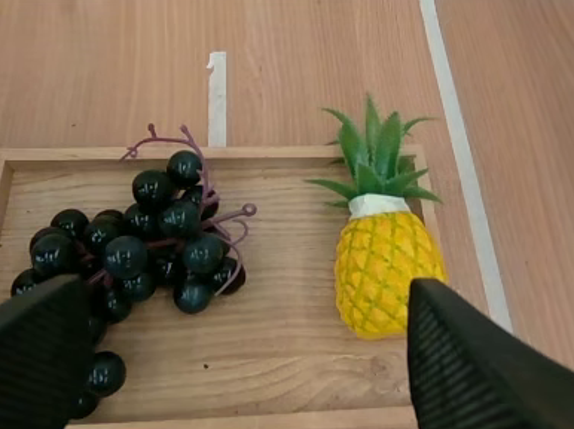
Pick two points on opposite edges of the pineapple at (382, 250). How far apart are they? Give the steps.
Physical size: about 10.2 cm
Edge pixels: (364, 138), (397, 333)
Size in pixels = sqrt((397 - 364)^2 + (333 - 138)^2) = 198 px
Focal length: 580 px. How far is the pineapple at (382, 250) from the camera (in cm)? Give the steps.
Distance = focal length * physical size / size in pixels = 580 * 10.2 / 198 = 29.9 cm
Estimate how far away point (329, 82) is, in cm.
41.0
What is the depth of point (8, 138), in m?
0.369
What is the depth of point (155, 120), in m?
0.384
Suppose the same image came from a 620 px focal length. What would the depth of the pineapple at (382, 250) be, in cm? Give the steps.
Distance = focal length * physical size / size in pixels = 620 * 10.2 / 198 = 31.9 cm
